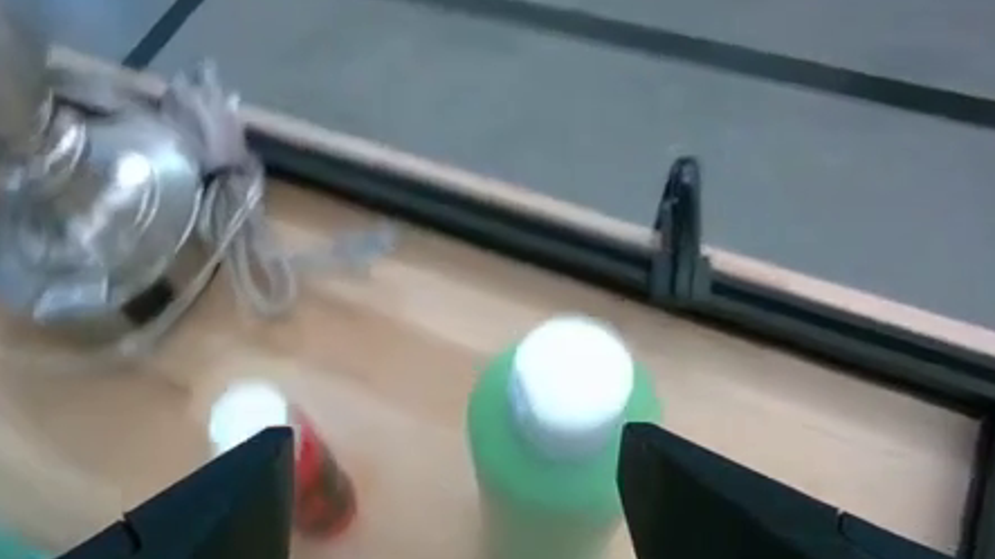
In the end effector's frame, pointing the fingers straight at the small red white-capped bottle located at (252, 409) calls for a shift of 61 mm left and 51 mm down.
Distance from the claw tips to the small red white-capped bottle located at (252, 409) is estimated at 144 mm.
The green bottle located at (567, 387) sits 60 mm from the gripper's fingertips.
